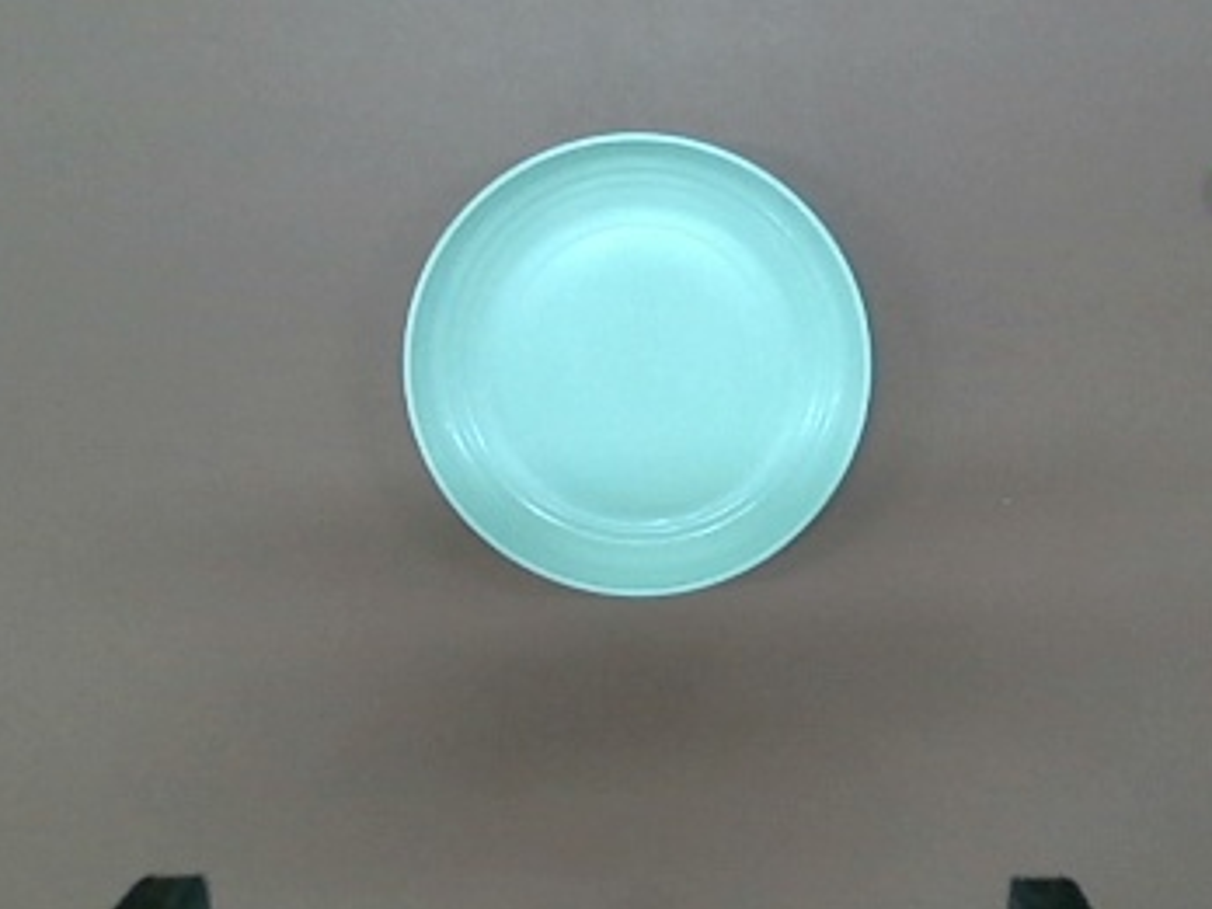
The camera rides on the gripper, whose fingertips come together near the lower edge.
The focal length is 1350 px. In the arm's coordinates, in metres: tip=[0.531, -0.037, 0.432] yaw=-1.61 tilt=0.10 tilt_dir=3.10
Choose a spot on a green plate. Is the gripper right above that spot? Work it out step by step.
Green plate: pixel (635, 318)
Spot straight below the gripper: (672, 354)
Offset right in the image ~ -0.017 m
Offset up in the image ~ 0.015 m
Image right, in the arm's axes = (cos(yaw), sin(yaw)) = (cos(-1.61), sin(-1.61)) = (-0.039, -0.999)
Image up, in the arm's axes = (-sin(yaw), cos(yaw)) = (0.999, -0.039)
Move = offset right * image right + offset up * image up = -0.017 * (-0.039, -0.999) + 0.015 * (0.999, -0.039) = (0.016, 0.016) m
New position = tip + move = (0.531, -0.037) + (0.016, 0.016) = (0.547, -0.021) m
Distance to move = sqrt(0.016**2 + 0.016**2) = 0.023 m
Lined up (within 0.02 m)? 0.023 >= 0.02, so no
